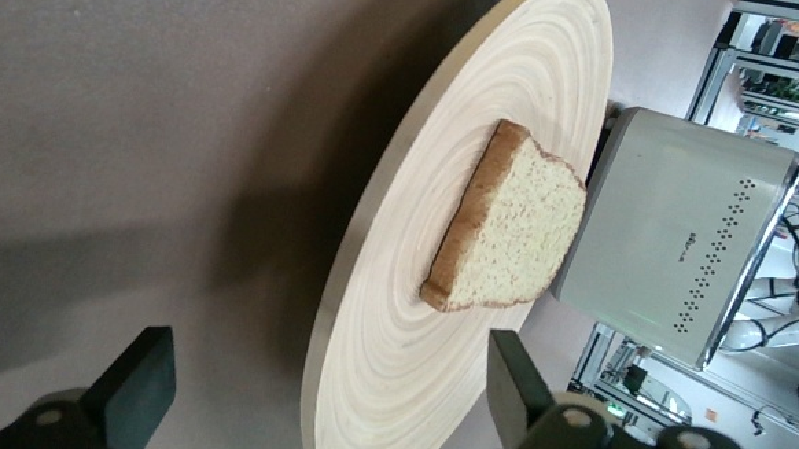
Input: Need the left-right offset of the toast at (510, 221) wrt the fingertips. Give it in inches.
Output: 3.9 in to the right.
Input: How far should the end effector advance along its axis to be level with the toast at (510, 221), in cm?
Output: 16.1 cm.
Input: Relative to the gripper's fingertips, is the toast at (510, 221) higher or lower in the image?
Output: Higher.
